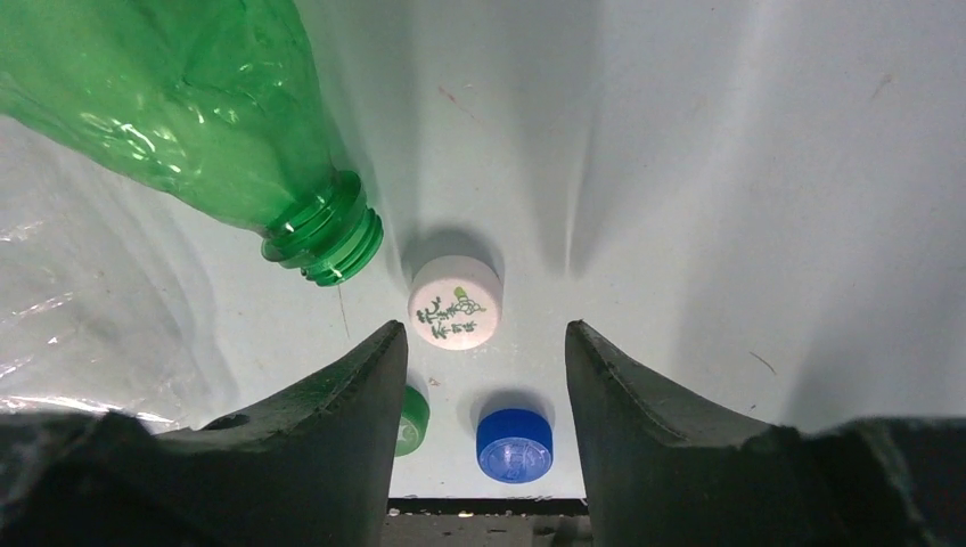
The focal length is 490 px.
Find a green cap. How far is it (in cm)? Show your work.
Pixel: (414, 421)
Opposite edges: (408, 452), (419, 393)
Size in the image = √((419 − 408)² + (452 − 393)²) = 60 px
Real size ≈ 2.4 cm
Depth = focal length × real size / size in the image = 490 × 2.4 / 60 = 19.6 cm
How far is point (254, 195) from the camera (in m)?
0.110
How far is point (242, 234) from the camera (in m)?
0.153
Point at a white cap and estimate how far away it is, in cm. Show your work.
Pixel: (457, 290)
Opposite edges: (455, 255), (455, 349)
Size in the image = 349 − 255 = 94 px
Real size ≈ 2.9 cm
Depth = focal length × real size / size in the image = 490 × 2.9 / 94 = 15.1 cm
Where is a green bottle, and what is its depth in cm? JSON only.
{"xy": [165, 84], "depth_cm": 8.6}
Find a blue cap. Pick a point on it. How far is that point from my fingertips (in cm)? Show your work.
Where the fingertips would meet: pixel (484, 333), depth ≈ 14.9 cm
Blue cap: pixel (514, 439), depth ≈ 18.2 cm
Ahead = object depth − fingertip depth = 18.2 − 14.9 = 3.3 cm
Right of the fingertips ≈ 1.1 cm
Down from the fingertips ≈ 4.3 cm
Total distance = √(ahead² + right² + down²) = √(3.3² + 1.1² + 4.3²) = 5.5 cm
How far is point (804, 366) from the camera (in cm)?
17.4
